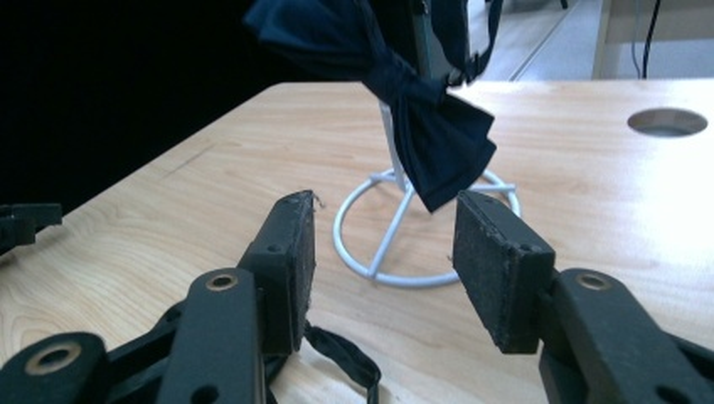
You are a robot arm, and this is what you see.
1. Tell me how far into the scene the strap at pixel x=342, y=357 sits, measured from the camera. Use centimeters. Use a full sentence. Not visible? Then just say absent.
The camera sees the strap at pixel x=342, y=357 at a depth of 18.8 cm.
